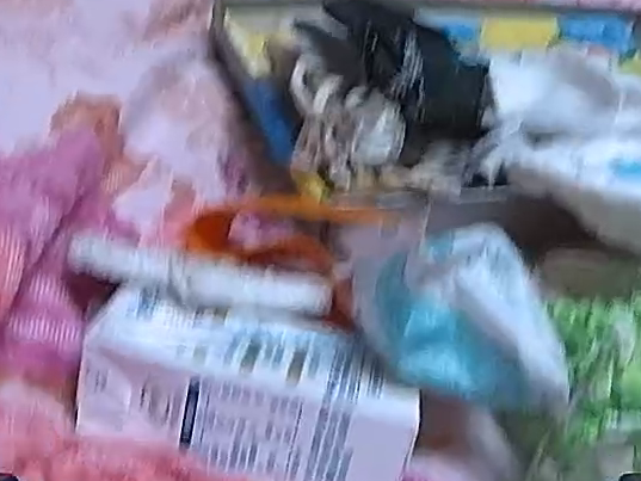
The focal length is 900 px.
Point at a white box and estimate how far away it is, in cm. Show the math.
Pixel: (251, 395)
Opposite edges: (83, 357), (417, 429)
Apparent size = √((417 - 83)² + (429 - 357)²) = 342 px
True size ≈ 11.1 cm
Depth = focal length × true size / apparent size = 900 × 11.1 / 342 = 29.2 cm
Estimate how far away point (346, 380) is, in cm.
29.3
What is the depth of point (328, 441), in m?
0.283
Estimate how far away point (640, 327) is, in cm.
33.5
